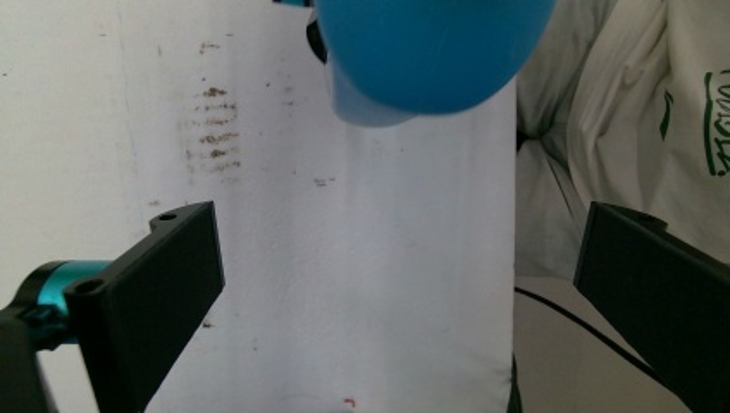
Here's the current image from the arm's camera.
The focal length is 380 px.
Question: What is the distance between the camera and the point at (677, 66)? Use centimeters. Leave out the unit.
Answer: 35.7

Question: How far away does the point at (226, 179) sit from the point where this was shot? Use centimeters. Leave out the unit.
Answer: 28.6

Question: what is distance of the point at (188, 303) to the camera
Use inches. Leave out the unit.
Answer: 3.3

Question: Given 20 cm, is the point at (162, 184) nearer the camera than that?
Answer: No

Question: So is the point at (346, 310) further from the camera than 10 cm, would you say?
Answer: Yes

